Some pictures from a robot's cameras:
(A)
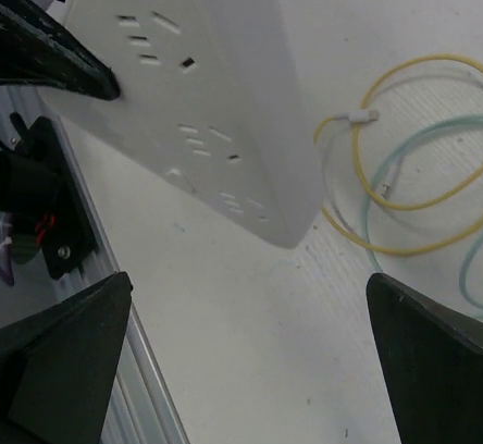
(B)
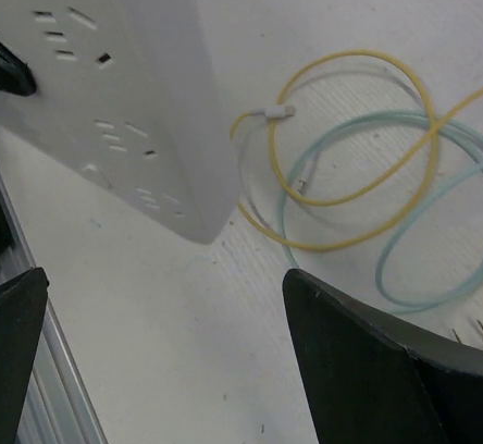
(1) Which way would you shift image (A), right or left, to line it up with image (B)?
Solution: Left.
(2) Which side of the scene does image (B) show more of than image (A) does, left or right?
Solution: Right.
